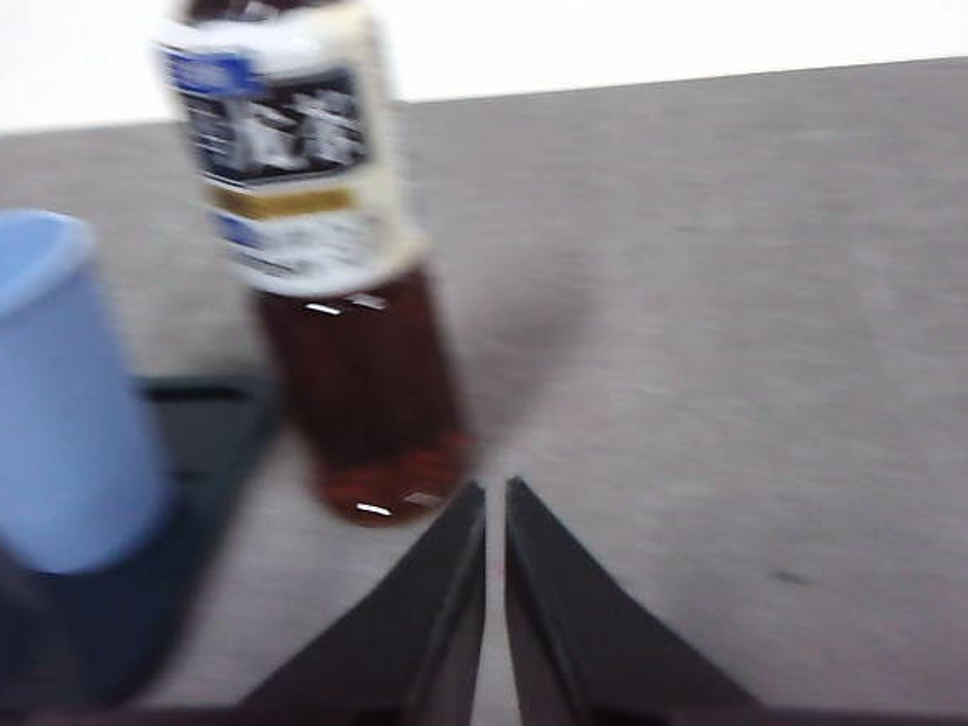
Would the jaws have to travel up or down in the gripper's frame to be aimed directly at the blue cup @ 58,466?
down

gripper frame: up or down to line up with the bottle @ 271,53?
up

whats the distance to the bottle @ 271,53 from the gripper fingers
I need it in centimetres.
12.7

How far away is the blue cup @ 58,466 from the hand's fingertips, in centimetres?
18.1

